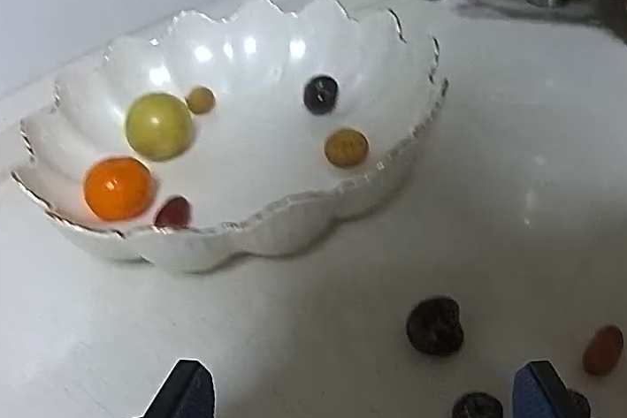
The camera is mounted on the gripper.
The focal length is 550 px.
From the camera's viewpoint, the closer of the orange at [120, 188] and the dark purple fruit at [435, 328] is the dark purple fruit.
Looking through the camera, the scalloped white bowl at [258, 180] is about thirty-five centimetres away.
